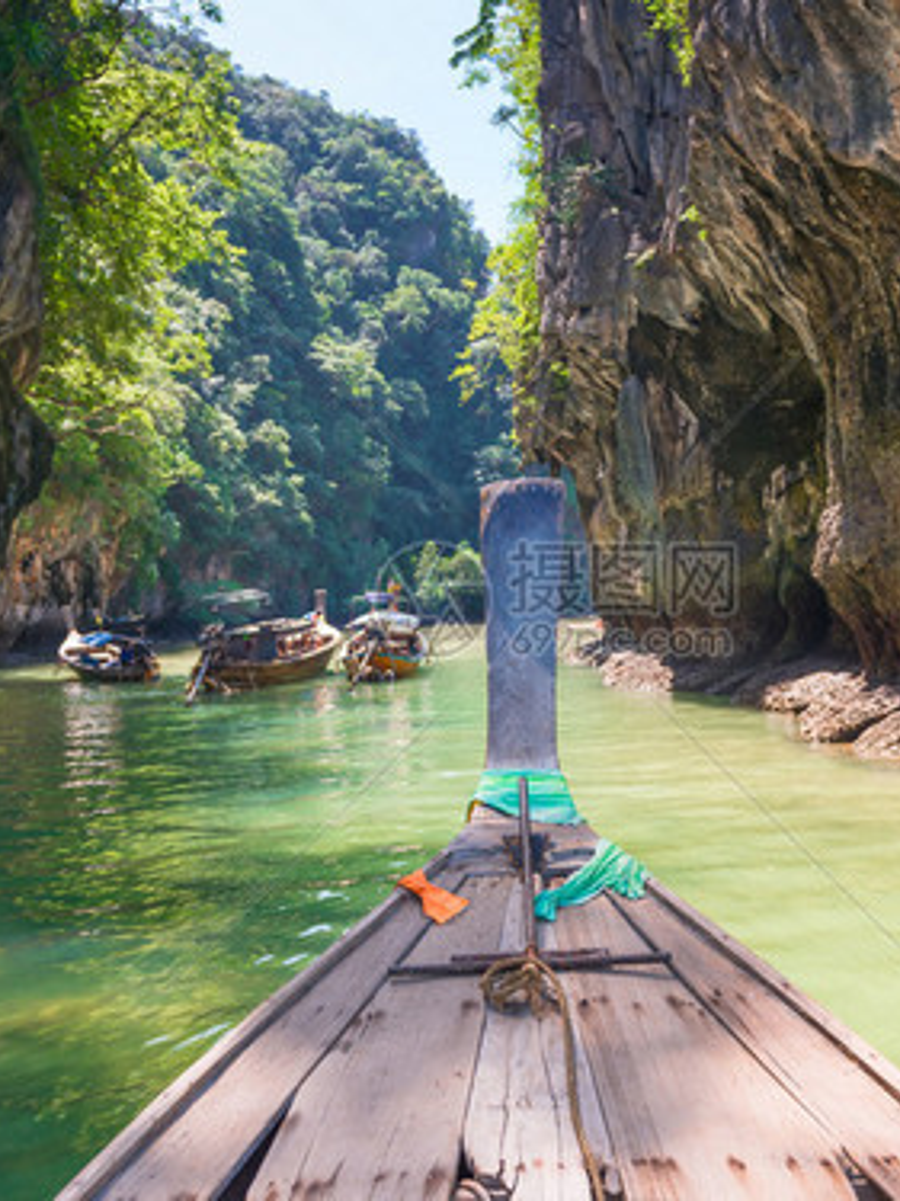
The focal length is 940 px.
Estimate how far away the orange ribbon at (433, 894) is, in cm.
350.5
